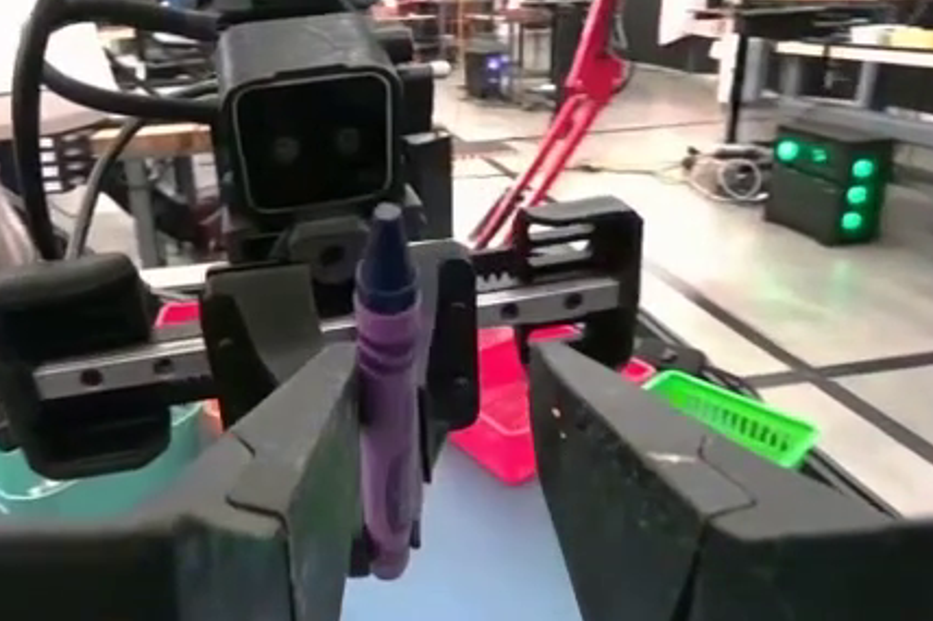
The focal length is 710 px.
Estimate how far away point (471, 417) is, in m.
0.200
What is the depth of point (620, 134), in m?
4.782
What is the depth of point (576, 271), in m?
0.217
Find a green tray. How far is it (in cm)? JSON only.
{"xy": [777, 434], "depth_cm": 48.4}
